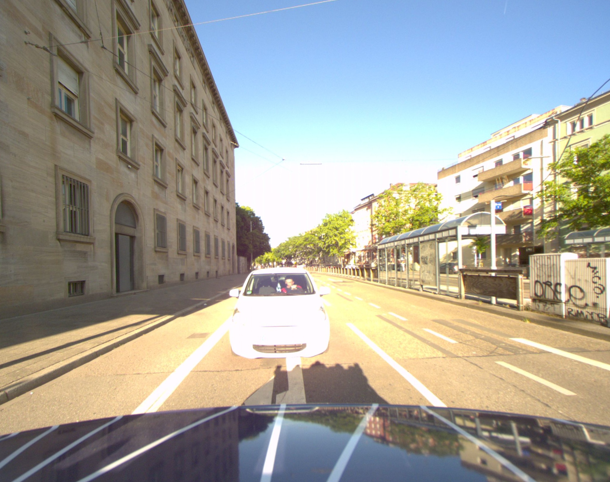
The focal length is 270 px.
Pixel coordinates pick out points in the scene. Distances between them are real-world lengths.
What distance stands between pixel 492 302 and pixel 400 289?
6.43 meters

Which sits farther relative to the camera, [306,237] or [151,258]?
[306,237]

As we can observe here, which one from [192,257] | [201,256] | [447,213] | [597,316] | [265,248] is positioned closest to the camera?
[597,316]

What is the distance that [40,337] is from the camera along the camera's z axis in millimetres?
5465

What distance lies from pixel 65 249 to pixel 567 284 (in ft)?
46.0

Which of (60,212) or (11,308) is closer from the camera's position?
(11,308)

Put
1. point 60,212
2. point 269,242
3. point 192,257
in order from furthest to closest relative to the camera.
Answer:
1. point 269,242
2. point 192,257
3. point 60,212

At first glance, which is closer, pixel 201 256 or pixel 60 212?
pixel 60 212

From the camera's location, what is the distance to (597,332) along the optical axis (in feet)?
18.8

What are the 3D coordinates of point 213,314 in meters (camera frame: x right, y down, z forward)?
(-3.32, 2.61, 9.26)

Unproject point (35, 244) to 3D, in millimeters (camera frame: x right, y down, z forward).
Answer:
(-8067, 99, 7492)

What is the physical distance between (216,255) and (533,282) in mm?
25991

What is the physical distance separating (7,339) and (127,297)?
671 cm

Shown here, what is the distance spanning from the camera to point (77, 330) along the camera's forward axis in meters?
6.14

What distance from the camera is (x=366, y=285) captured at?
18.8 metres

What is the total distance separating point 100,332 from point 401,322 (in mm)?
7737

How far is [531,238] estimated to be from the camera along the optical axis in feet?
106

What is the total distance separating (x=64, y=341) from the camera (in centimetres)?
528

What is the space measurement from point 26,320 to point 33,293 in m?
0.79

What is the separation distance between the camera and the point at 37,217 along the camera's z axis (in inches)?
302

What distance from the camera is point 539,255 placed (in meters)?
37.8

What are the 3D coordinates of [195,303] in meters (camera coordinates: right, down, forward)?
(-4.78, 2.69, 11.15)

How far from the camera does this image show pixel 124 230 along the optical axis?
12475mm
